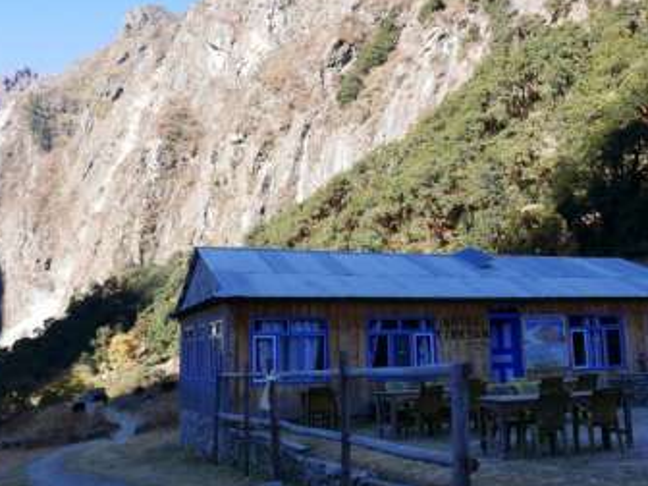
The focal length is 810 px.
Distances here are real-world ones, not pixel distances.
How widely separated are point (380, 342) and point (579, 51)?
47.1m

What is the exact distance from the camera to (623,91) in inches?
1915

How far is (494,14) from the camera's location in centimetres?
7476

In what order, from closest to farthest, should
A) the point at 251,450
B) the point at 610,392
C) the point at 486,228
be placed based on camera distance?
1. the point at 610,392
2. the point at 251,450
3. the point at 486,228

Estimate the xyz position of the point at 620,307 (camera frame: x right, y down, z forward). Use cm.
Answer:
(866, 189, 2340)

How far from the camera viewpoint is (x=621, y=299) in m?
23.2

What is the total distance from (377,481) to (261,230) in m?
67.7

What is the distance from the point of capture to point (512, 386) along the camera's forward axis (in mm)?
18125

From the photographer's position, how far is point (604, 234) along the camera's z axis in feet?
149

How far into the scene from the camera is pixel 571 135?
50807mm

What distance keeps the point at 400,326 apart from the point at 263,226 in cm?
5974

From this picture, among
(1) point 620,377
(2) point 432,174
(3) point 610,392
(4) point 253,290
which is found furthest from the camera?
(2) point 432,174

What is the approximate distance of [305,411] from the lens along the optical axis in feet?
58.0

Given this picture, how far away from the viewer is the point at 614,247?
44438 mm

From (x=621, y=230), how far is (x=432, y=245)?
12.3 meters

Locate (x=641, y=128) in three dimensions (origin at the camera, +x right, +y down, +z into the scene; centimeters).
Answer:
(1837, -664, 4589)

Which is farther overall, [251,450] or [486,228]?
[486,228]

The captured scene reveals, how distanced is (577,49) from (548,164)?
1495 cm

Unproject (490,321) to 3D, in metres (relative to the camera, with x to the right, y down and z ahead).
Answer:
(4.50, 2.10, 21.73)

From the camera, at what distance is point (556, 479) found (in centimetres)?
1011

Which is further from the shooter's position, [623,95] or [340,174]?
[340,174]

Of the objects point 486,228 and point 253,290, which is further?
point 486,228

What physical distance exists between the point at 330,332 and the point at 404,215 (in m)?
36.5
